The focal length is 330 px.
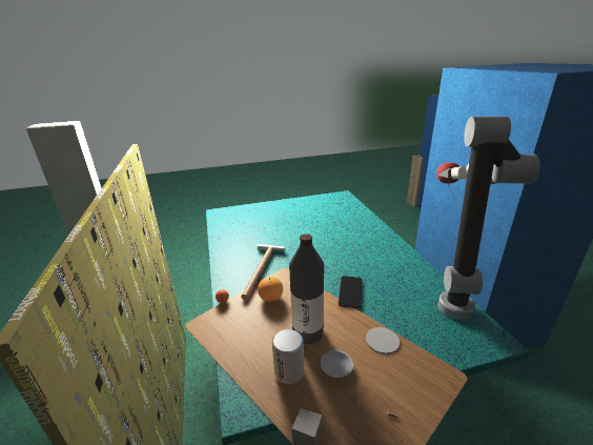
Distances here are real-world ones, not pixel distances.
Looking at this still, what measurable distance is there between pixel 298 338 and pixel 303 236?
0.787 ft

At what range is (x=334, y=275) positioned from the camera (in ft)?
3.854

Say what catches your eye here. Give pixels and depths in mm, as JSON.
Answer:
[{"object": "bowl", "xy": [336, 364], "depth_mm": 834}, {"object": "hammer", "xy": [261, 267], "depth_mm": 1184}, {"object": "bottle", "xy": [307, 291], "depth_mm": 816}, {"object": "coaster", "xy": [382, 340], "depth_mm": 899}]

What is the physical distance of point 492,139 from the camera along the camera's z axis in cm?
80.7

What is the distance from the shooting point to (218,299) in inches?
40.77

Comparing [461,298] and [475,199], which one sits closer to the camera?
[475,199]

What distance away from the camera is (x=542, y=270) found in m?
1.602

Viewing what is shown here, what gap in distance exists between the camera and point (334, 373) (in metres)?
0.810

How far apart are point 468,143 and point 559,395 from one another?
5.165 feet

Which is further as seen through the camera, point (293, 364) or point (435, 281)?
point (435, 281)

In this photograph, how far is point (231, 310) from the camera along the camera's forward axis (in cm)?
102.4

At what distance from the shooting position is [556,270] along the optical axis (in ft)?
5.360

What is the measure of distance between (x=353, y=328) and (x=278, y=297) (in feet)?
0.809

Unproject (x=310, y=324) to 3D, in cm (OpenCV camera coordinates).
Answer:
(3.7, 26.8, 86.6)

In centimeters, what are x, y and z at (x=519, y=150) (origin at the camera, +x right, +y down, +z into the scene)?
(88.6, -28.2, 131.9)

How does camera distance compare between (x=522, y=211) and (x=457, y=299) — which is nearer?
(x=457, y=299)

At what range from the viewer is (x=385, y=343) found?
889mm

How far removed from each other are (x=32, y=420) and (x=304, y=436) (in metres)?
1.699
